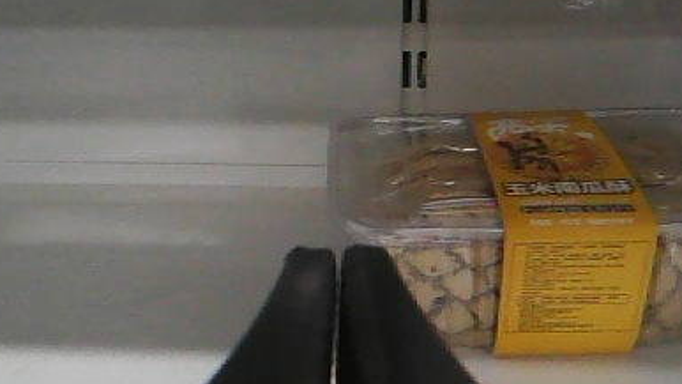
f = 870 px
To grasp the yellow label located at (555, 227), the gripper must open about 7.4 centimetres.
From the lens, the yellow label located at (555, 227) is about 42.2 centimetres away.
